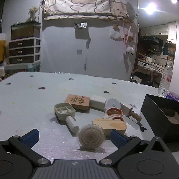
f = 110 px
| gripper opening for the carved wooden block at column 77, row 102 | 7.6 cm |
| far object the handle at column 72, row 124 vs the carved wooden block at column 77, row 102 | the carved wooden block |
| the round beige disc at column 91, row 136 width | 5.3 cm |
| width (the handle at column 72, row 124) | 2.0 cm |
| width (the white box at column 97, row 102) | 5.0 cm |
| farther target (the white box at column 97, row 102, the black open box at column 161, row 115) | the white box |
